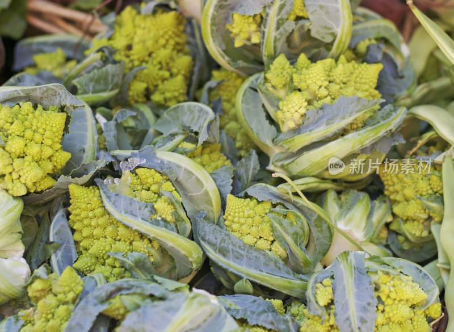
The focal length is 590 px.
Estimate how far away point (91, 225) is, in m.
0.524
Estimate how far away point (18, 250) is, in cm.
51.8
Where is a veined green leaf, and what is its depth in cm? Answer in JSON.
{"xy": [339, 145], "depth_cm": 55.6}
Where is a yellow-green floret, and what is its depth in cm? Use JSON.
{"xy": [319, 86], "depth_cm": 57.5}
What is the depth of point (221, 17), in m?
0.603
